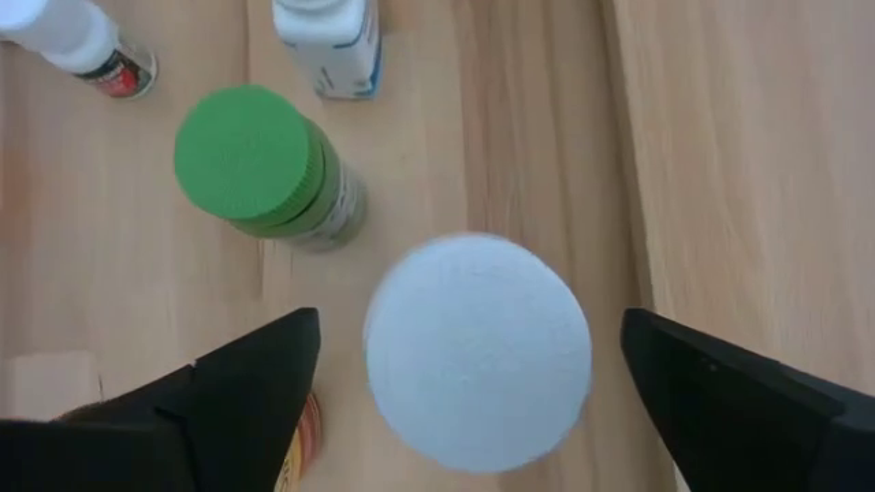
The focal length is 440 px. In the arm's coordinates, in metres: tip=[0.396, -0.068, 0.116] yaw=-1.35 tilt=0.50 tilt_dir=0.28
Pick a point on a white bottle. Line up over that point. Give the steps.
White bottle: at (326, 28)
Where the gripper would land: (477, 322)
Gap right in the picture ~ -0.055 m
Gap up in the picture ~ 0.114 m
Picture right, in the arm's axes = (cos(yaw), sin(yaw)) = (cos(-1.35), sin(-1.35)) = (0.219, -0.976)
Picture up, in the arm's axes = (-sin(yaw), cos(yaw)) = (0.976, 0.219)
Move = gap right * picture right + gap up * picture up = -0.055 * (0.219, -0.976) + 0.114 * (0.976, 0.219) = (0.099, 0.079) m
Target = tip + move = (0.396, -0.068) + (0.099, 0.079) = (0.495, 0.011) m
Distance to move = sqrt(0.099**2 + 0.079**2) = 0.127 m
Already lined up (within 0.02 m)? 0.127 >= 0.02, so no
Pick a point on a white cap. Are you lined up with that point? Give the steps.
White cap: at (47, 25)
Where the gripper would land: (477, 322)
Gap right in the picture ~ -0.171 m
Gap up in the picture ~ 0.118 m
Picture right, in the arm's axes = (cos(yaw), sin(yaw)) = (cos(-1.35), sin(-1.35)) = (0.219, -0.976)
Picture up, in the arm's axes = (-sin(yaw), cos(yaw)) = (0.976, 0.219)
Move = gap right * picture right + gap up * picture up = -0.171 * (0.219, -0.976) + 0.118 * (0.976, 0.219) = (0.078, 0.193) m
Target = tip + move = (0.396, -0.068) + (0.078, 0.193) = (0.474, 0.125) m
Distance to move = sqrt(0.078**2 + 0.193**2) = 0.208 m
Lined up (within 0.02 m)? 0.208 >= 0.02, so no
